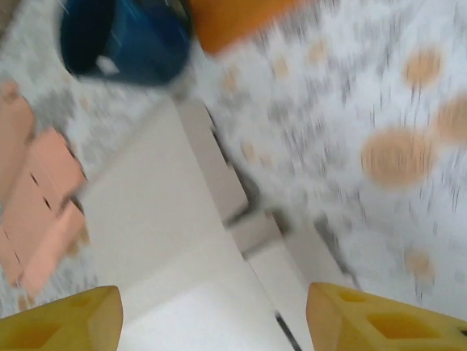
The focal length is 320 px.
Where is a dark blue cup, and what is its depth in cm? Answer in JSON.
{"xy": [139, 27], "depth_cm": 24.1}
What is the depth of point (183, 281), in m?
0.267
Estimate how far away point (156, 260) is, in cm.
28.8
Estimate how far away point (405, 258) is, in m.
0.197
